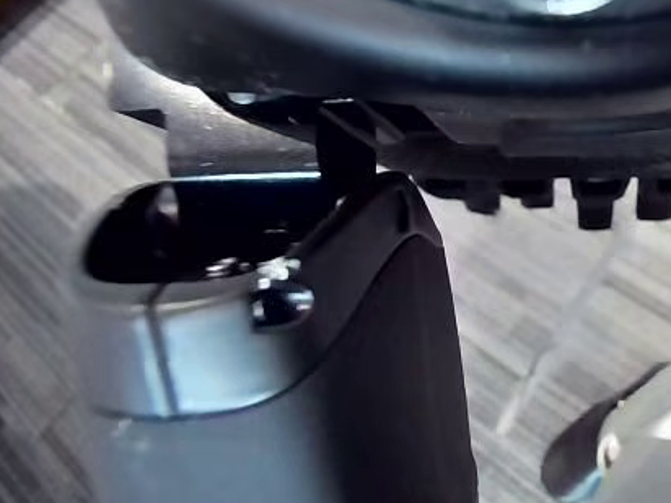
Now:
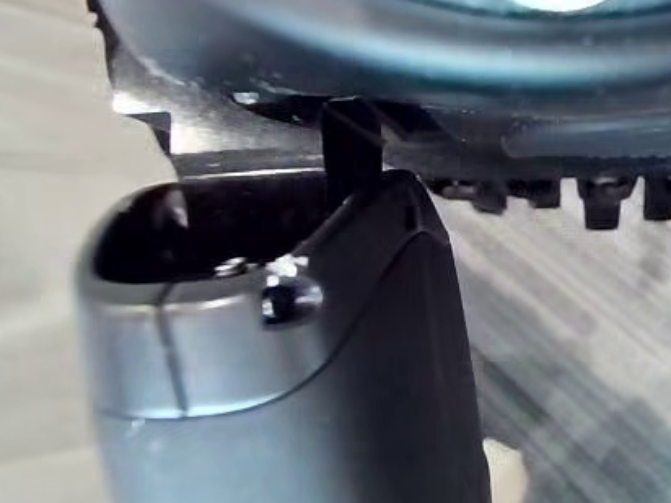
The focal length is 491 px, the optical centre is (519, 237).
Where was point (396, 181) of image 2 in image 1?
on the gripper
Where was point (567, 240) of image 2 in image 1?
hidden
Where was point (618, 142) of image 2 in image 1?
on the gripper
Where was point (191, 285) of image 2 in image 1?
on the gripper
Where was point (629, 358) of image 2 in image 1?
hidden
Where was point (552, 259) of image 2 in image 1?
hidden
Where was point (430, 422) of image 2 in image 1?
on the gripper
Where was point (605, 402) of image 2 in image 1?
out of view
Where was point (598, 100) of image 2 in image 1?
on the gripper
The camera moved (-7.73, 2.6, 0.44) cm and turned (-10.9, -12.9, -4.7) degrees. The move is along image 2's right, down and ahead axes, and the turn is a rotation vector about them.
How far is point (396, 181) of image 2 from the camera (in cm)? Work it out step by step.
Match in image 1: it moves with the camera, so can't triangulate
Estimated depth ~ 6.7 cm
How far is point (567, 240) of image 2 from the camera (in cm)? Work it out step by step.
Match in image 1: hidden, so can't triangulate
Estimated depth ~ 64.4 cm
